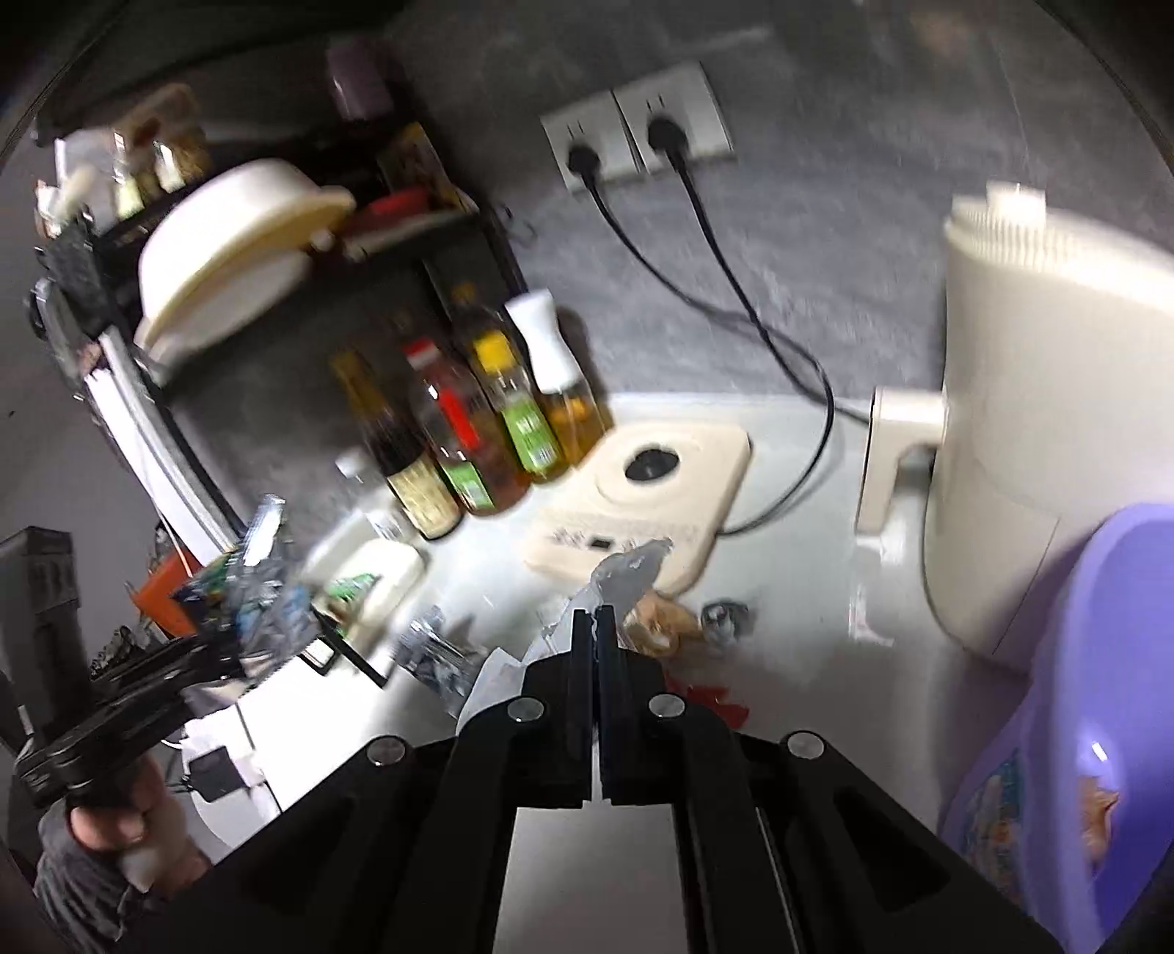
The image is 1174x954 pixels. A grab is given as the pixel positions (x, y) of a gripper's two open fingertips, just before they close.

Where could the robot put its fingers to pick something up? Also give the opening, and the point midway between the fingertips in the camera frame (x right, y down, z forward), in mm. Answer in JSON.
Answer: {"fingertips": [[679, 631], [776, 636]], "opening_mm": 70, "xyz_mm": [97, 91, 293]}

